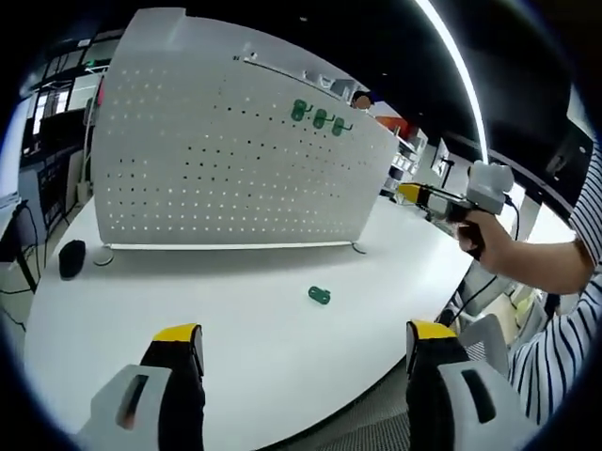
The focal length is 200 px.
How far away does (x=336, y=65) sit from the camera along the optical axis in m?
2.389

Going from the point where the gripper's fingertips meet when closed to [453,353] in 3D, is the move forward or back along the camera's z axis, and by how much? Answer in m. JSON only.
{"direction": "back", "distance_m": 0.066}

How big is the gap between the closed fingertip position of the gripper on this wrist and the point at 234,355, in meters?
0.170

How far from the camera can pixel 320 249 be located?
1.798 ft

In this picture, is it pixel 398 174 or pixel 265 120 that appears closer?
pixel 265 120

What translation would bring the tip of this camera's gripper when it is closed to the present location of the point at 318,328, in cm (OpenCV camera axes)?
(2.8, 11.0, 17.9)

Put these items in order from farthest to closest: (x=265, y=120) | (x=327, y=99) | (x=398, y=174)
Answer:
(x=398, y=174), (x=327, y=99), (x=265, y=120)

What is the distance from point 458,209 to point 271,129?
339 millimetres

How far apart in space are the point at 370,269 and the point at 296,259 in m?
0.218

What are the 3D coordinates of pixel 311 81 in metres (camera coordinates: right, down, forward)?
(0.128, -2.213, 2.319)

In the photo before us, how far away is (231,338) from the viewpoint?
9.33 inches

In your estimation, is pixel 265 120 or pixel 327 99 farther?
pixel 327 99

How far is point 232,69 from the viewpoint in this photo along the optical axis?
0.232 meters

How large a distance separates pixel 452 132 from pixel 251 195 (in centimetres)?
499.2

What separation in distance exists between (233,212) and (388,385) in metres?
0.430

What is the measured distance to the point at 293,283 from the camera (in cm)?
38.9

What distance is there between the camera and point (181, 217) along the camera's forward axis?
0.327 m

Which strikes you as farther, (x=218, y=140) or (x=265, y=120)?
(x=265, y=120)

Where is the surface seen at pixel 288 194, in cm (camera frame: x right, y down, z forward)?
(-3.2, -8.0, 42.7)

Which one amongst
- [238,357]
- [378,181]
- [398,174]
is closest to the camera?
[238,357]

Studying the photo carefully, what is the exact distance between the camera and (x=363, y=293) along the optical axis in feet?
1.390

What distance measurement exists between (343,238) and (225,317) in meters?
0.435

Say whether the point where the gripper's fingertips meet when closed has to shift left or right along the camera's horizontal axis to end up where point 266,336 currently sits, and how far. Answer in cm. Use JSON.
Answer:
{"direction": "left", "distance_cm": 5.1}

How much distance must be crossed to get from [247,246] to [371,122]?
1.409ft

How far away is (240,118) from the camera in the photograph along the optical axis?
291 mm

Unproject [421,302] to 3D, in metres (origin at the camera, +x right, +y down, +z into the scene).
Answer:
(0.325, 0.193, 0.451)

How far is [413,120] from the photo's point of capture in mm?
3510
